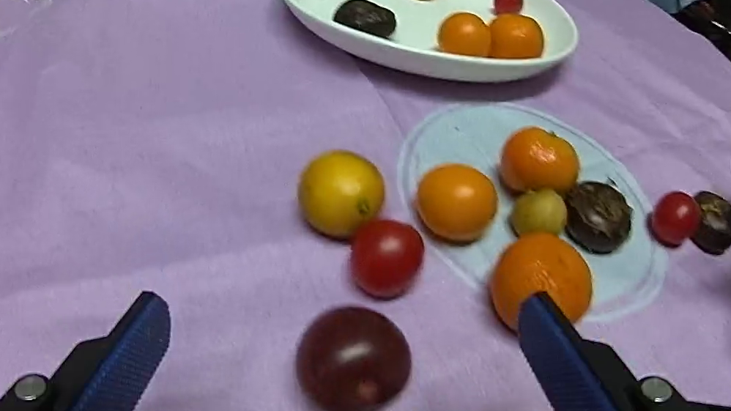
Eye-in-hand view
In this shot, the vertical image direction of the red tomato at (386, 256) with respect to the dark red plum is up.
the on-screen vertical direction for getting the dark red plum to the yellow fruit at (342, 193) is up
